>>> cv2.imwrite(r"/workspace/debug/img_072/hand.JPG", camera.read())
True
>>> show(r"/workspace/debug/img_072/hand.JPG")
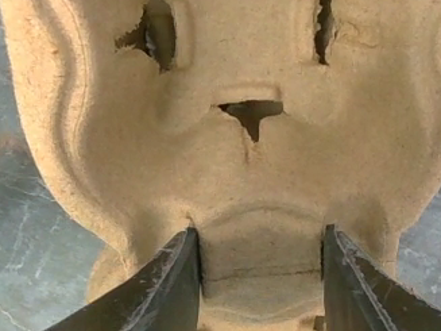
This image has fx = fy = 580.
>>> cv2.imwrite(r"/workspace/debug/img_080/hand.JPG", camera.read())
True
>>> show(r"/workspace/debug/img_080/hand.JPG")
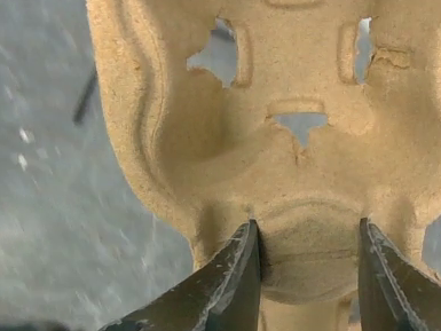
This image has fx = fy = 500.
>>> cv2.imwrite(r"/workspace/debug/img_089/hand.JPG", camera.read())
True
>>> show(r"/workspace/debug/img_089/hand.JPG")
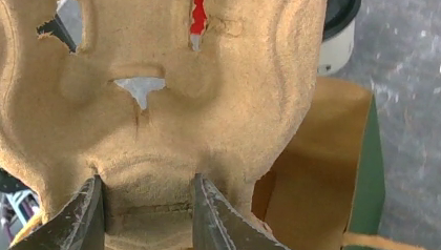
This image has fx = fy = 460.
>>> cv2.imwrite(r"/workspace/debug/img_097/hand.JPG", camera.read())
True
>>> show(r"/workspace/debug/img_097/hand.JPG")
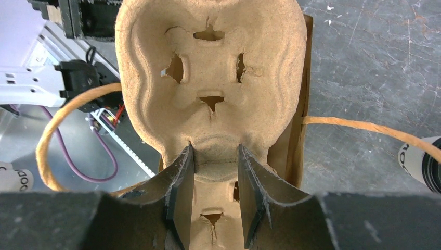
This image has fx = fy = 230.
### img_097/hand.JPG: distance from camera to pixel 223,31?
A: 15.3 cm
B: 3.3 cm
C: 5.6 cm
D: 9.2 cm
A

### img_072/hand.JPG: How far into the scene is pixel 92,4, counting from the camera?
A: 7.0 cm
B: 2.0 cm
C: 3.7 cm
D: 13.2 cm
D

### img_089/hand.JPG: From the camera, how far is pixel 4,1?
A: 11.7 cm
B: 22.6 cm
A

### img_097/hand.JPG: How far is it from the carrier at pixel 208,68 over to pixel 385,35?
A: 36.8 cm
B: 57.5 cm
A

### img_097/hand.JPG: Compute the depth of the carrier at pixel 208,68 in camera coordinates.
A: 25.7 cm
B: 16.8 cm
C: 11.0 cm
B

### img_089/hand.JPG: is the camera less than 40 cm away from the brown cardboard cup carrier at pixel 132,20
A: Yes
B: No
A

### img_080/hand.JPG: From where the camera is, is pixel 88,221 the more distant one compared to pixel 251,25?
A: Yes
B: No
A

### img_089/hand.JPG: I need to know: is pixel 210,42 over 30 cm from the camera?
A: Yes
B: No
B

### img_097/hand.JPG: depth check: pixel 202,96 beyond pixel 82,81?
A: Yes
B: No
B

